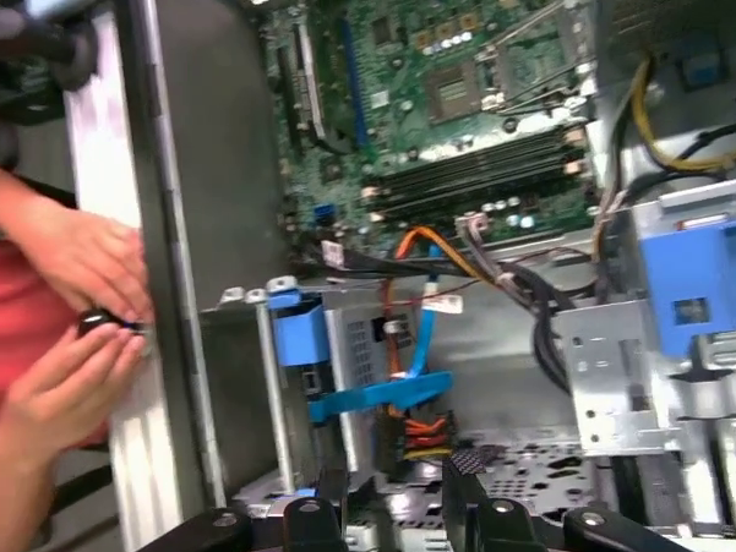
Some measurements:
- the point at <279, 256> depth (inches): 15.9
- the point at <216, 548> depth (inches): 3.8
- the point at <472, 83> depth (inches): 14.3
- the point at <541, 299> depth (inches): 10.9
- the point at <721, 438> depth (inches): 7.1
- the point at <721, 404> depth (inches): 7.0
